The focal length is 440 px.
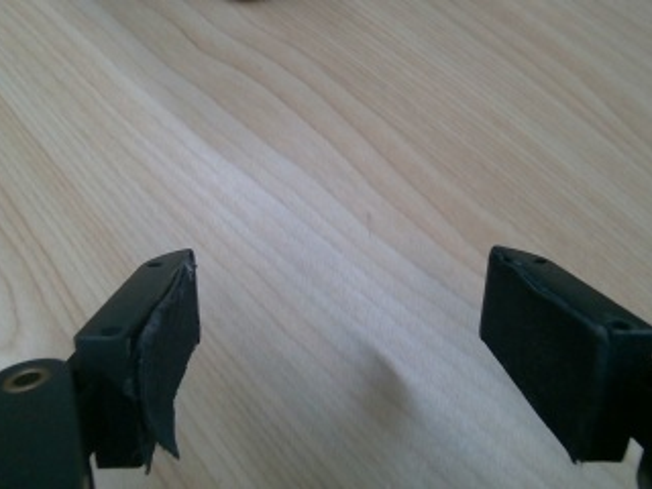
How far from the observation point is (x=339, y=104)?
0.172 m

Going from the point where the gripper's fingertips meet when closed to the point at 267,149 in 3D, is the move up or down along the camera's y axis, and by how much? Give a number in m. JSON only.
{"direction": "up", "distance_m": 0.040}

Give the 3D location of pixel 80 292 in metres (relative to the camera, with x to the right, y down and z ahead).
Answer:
(-0.069, 0.014, 0.122)

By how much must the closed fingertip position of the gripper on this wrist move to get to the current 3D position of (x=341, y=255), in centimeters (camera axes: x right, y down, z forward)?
(0.1, -0.3, 3.0)

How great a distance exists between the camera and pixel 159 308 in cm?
7.2

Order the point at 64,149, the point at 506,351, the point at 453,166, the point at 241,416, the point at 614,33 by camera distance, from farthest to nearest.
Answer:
the point at 614,33
the point at 453,166
the point at 64,149
the point at 241,416
the point at 506,351

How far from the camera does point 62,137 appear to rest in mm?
143

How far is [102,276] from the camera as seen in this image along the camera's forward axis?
0.125m

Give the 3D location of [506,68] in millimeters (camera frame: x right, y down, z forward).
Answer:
(80, -79, 201)

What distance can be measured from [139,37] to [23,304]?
111 millimetres

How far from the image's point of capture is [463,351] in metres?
0.136

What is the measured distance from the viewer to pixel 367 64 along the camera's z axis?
186mm

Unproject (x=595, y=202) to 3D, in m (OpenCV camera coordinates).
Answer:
(0.103, -0.016, 0.174)

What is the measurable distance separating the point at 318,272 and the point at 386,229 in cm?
2.9

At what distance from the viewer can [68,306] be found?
119 millimetres

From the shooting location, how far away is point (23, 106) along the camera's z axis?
0.146 metres

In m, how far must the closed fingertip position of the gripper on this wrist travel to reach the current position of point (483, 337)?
0.037

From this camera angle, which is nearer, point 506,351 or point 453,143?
point 506,351

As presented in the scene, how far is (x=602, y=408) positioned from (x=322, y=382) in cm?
7.1

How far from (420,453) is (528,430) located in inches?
1.33

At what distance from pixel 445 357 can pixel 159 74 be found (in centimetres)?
14.1

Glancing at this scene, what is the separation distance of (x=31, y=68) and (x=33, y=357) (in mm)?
106

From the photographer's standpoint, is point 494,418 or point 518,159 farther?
point 518,159

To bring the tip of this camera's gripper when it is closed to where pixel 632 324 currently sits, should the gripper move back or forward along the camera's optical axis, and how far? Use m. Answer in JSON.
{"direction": "back", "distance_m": 0.046}

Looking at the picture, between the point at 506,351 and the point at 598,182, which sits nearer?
the point at 506,351

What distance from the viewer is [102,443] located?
0.065m

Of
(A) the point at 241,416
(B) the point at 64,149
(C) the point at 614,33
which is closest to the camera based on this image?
(A) the point at 241,416
